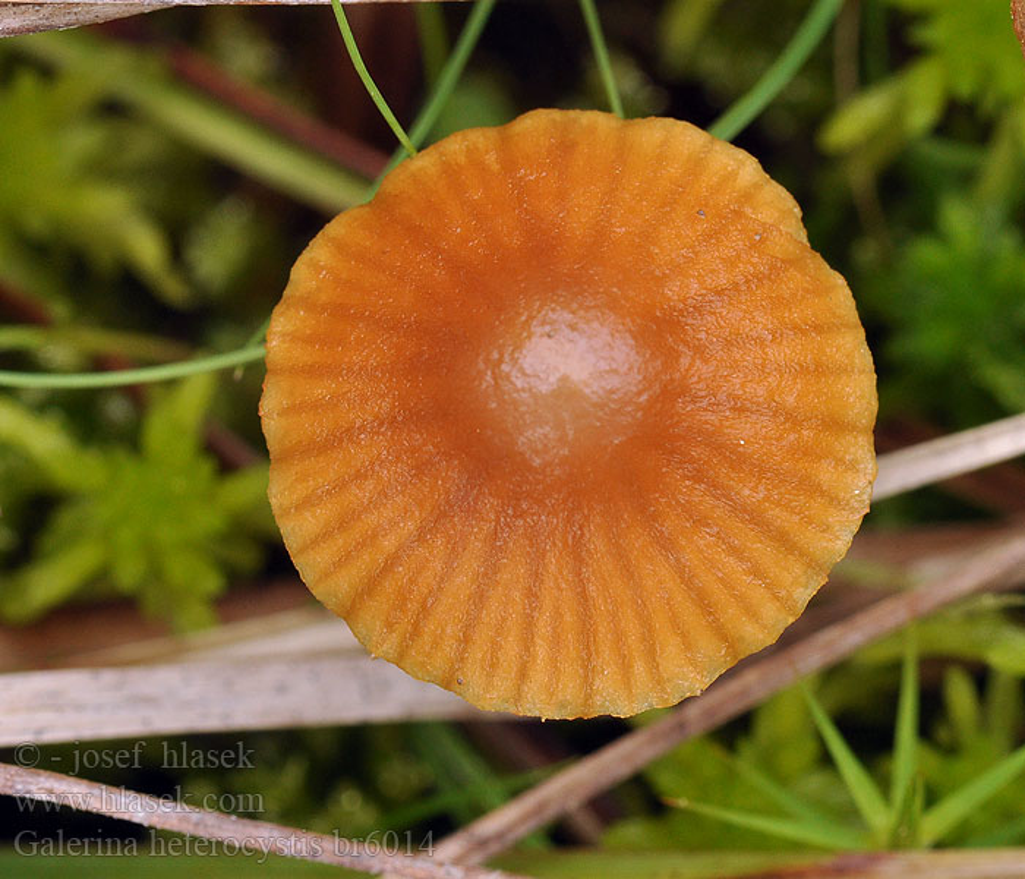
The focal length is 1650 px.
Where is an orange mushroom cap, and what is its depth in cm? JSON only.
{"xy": [568, 413], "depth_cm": 4.3}
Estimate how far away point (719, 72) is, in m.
0.063
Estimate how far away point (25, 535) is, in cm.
6.0
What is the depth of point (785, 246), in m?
0.043
